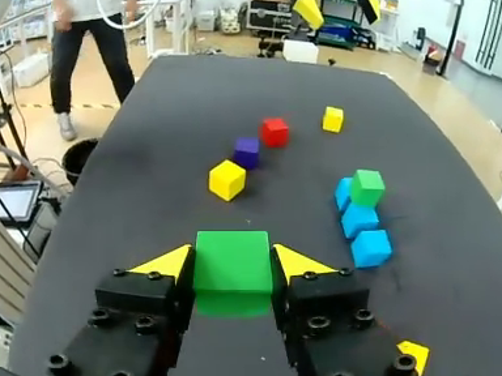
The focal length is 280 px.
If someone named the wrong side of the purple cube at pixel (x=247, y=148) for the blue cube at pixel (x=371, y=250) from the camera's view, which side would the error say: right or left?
Left

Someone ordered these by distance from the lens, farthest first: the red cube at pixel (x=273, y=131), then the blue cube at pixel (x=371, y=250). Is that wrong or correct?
Correct

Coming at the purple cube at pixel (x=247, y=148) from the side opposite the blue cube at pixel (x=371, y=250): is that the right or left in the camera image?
Left

